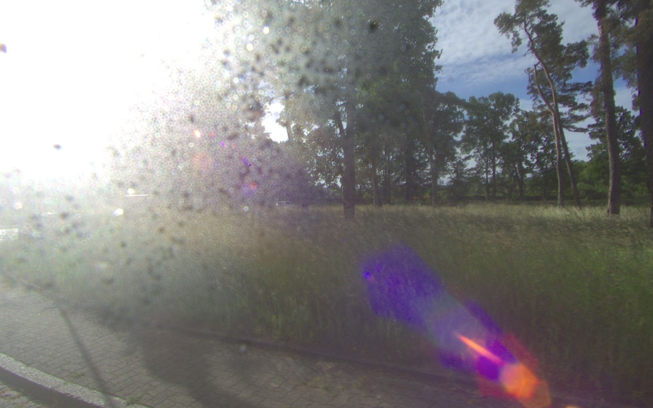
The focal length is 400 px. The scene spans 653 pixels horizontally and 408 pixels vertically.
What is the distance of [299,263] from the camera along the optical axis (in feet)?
15.7

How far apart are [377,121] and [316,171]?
13.2ft

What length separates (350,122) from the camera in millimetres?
19702

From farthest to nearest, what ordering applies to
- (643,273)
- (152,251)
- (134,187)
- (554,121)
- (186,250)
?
(134,187), (554,121), (186,250), (152,251), (643,273)

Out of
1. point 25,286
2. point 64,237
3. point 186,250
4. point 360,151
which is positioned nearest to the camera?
point 186,250

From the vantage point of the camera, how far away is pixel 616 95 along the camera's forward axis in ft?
23.6

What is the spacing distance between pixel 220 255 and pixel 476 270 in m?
3.15

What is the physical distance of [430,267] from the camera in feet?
14.1

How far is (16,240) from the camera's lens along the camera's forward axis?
932cm

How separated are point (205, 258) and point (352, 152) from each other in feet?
49.3

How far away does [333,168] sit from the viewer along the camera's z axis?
22.2m

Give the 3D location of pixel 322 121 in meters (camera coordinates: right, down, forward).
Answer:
(-0.20, -3.80, 19.10)

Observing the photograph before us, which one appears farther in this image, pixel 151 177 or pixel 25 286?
pixel 151 177

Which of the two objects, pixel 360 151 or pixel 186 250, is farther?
pixel 360 151

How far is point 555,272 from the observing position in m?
4.02

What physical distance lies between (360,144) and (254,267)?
1713 centimetres

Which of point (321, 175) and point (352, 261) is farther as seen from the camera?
point (321, 175)

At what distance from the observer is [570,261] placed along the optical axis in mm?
3596

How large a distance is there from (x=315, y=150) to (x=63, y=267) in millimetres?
14086

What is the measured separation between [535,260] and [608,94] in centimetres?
472

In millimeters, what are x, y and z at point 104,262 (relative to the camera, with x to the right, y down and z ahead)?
(-3464, 878, 6006)

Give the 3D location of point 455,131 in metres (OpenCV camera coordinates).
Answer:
(14.34, -7.83, 45.63)

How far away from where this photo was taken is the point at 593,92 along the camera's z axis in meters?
7.33
